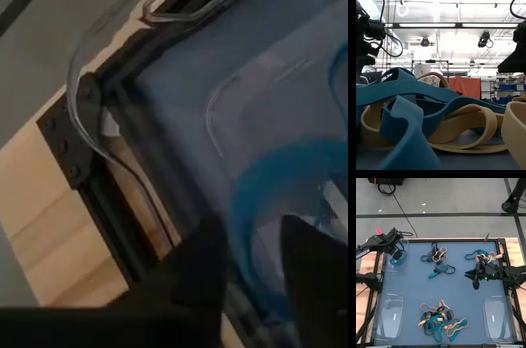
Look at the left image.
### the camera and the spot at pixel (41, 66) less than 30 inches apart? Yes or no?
No

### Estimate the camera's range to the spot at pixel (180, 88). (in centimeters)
25.0 centimeters

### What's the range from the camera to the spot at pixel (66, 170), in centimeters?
28.2 centimeters

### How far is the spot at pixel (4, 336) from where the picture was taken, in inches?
1.5 inches

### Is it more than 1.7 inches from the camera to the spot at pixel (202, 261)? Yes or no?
Yes

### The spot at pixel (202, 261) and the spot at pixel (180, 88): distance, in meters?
0.190 meters

